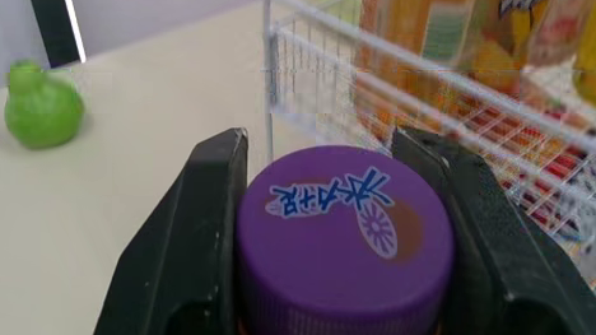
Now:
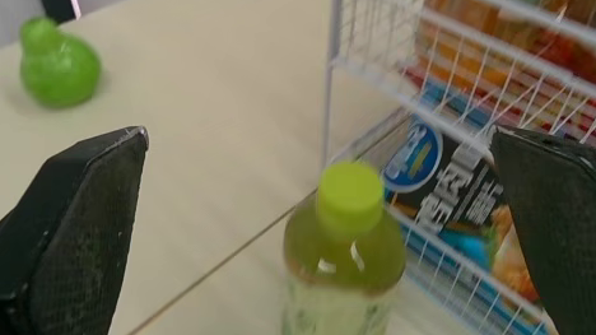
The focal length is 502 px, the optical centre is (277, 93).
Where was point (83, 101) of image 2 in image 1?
[64, 142]
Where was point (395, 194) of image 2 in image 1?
hidden
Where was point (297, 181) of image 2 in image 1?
hidden
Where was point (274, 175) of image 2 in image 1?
hidden
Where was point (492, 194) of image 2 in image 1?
hidden
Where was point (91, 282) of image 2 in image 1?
on the gripper
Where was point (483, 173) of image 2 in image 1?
hidden
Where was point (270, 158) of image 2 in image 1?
hidden
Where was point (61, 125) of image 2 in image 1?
[38, 165]
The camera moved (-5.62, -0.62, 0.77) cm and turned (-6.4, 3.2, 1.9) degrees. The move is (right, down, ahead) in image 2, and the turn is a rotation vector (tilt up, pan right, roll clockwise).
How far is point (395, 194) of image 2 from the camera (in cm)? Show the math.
In image 1: hidden, so can't triangulate
Estimated depth ≈ 34.0 cm
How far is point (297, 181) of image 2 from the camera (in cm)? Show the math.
In image 1: hidden, so can't triangulate
Estimated depth ≈ 41.7 cm
